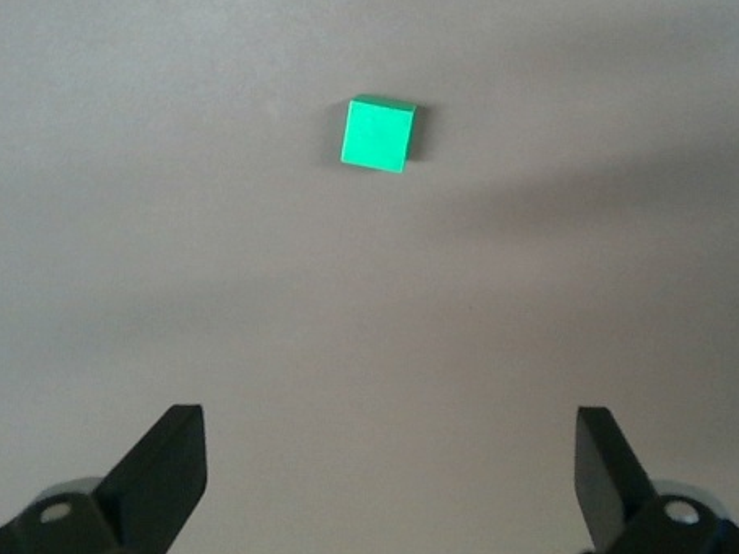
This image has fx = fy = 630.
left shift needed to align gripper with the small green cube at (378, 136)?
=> Yes
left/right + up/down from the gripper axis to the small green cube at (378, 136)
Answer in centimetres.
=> You'd move 2.0 cm left and 8.6 cm up.
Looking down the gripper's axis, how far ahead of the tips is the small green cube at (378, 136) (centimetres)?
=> Around 20.5 cm to go.
